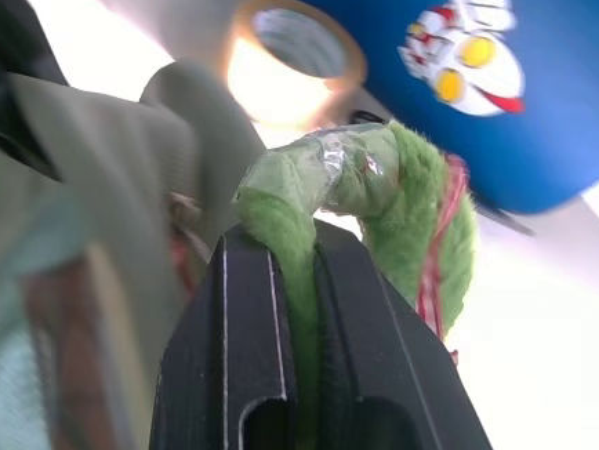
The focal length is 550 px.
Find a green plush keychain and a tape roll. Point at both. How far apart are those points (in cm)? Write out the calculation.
Green plush keychain: pixel (380, 174), depth ≈ 10.4 cm
Tape roll: pixel (272, 80), depth ≈ 34.8 cm
Offset across the image ≈ 7.4 cm
Depth offset = 34.8 − 10.4 = 24.4 cm
Distance = √(offset across the image² + depth offset²) = √(7.4² + 24.4²) = 25.5 cm
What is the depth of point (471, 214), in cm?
11.0
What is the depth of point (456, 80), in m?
0.383
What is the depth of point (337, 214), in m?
0.099
